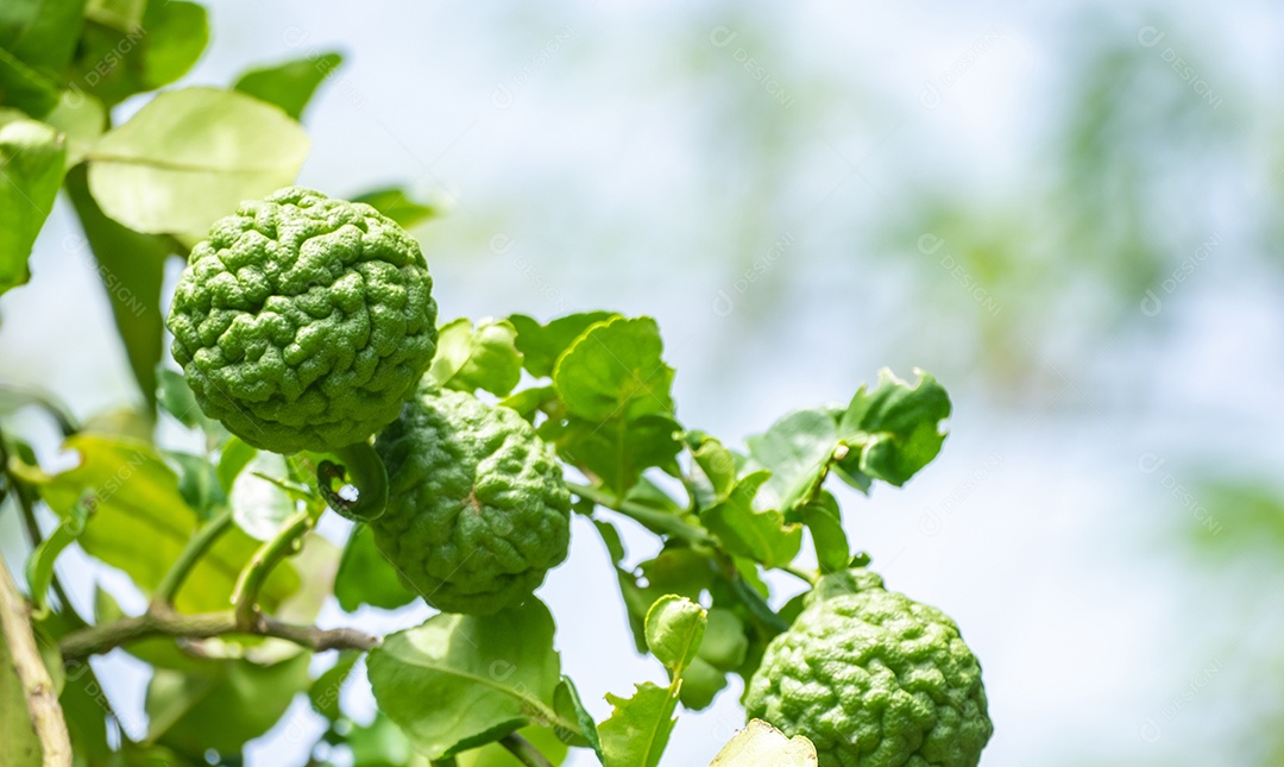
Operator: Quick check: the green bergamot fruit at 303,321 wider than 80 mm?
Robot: no
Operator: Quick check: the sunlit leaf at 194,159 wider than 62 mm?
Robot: no
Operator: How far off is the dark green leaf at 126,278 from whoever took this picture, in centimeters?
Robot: approx. 48.3 cm
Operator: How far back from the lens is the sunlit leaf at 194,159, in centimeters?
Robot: approx. 43.3 cm
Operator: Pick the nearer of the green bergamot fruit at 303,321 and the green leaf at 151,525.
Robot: the green bergamot fruit
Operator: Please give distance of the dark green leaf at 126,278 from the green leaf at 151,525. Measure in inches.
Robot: approx. 2.5 in
